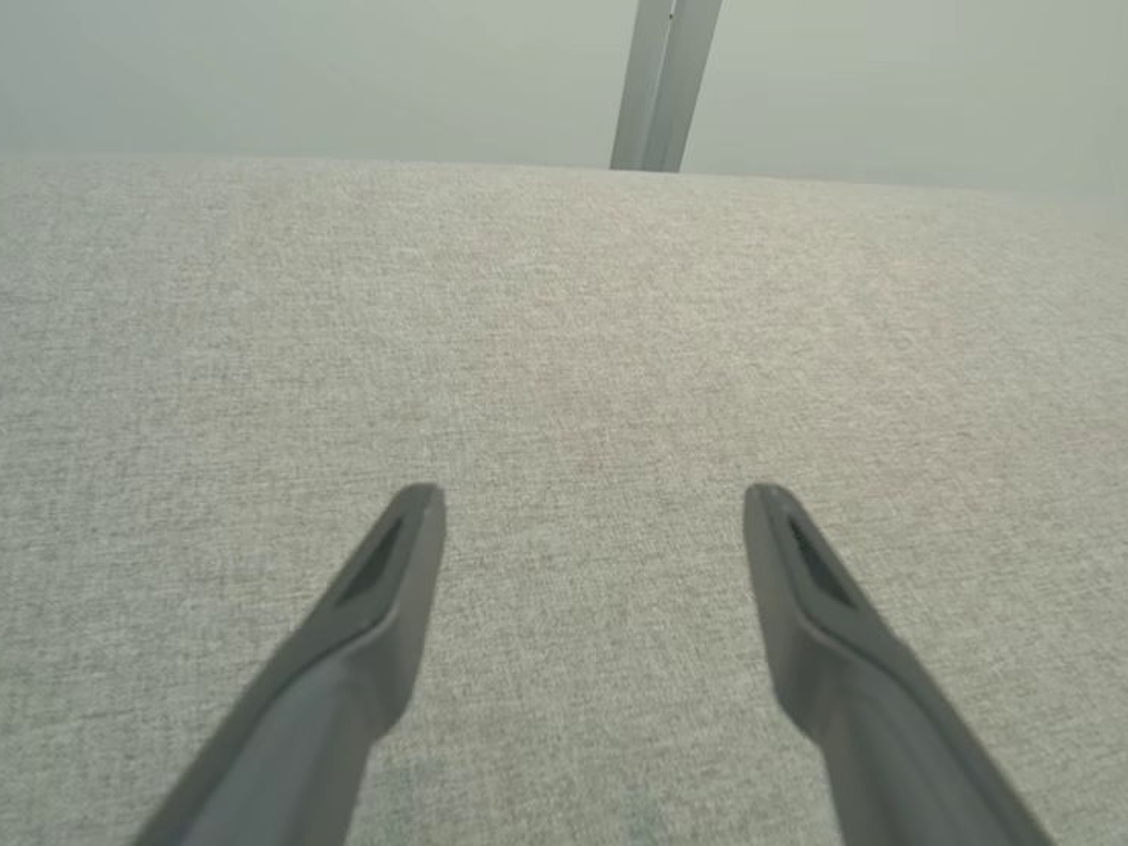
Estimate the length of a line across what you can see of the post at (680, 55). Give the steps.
Physical size ≈ 7.0 cm
Edge pixels: (631, 46), (707, 60)
Apparent size = √((707 - 631)² + (60 - 46)²) = 77 px
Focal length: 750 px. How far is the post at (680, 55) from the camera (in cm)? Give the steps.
Depth = focal length · physical size / apparent size = 750 · 7.0 / 77 = 68.2 cm
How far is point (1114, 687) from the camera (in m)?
0.18
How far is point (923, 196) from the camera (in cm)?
44.2
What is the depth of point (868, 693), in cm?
7.2
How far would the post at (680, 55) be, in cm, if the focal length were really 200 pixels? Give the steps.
Depth = focal length · physical size / apparent size = 200 · 7.0 / 77 = 18.2 cm
